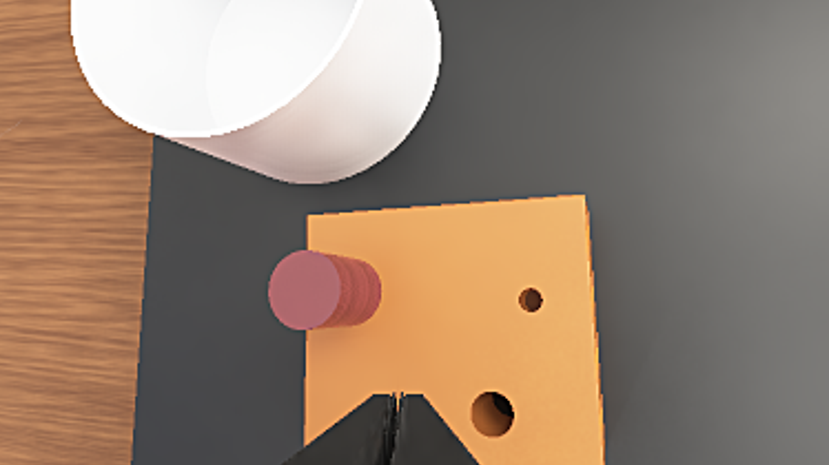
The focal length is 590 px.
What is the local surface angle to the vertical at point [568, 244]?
About 90 degrees.

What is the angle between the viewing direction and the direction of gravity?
About 20 degrees.

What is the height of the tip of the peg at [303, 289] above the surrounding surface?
About 0.03 meters.

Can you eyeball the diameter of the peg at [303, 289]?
About 0.02 meters.

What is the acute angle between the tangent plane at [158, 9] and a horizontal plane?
About 90 degrees.

